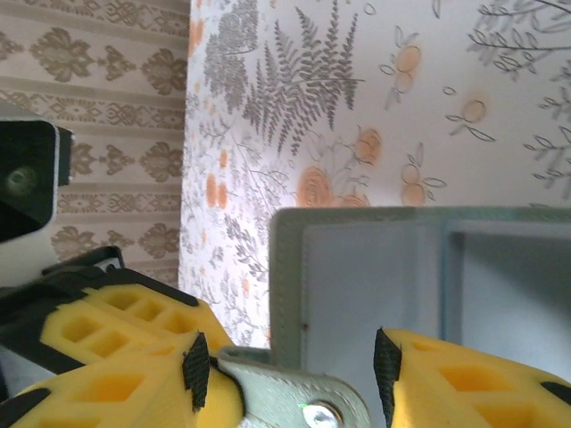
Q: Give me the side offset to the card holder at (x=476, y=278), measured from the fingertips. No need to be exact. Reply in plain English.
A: For the card holder: 67 millimetres to the right.
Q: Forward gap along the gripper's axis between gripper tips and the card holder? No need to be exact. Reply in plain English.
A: Still 32 millimetres.
